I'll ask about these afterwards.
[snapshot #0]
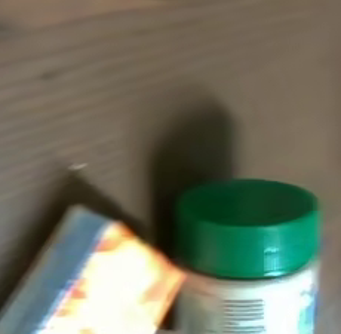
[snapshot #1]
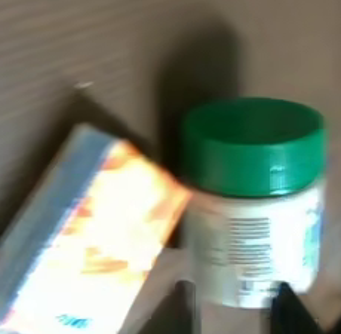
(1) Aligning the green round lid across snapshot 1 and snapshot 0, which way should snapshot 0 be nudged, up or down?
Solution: up
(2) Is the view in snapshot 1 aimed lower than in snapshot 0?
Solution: yes
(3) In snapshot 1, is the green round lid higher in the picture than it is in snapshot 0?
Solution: yes
